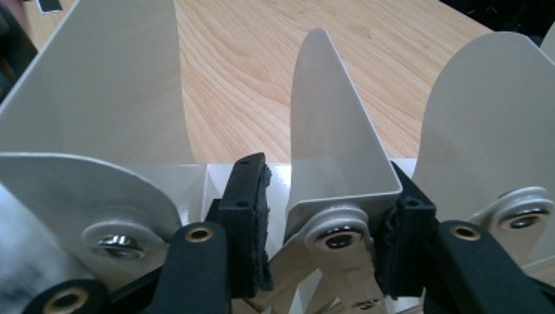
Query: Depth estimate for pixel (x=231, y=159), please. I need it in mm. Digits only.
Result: 270
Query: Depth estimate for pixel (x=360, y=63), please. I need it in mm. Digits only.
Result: 372
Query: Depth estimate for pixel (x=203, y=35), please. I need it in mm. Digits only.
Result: 386
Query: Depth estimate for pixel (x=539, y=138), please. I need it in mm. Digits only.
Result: 98
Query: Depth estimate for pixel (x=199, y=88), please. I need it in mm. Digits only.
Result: 324
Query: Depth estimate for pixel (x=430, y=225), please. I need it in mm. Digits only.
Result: 69
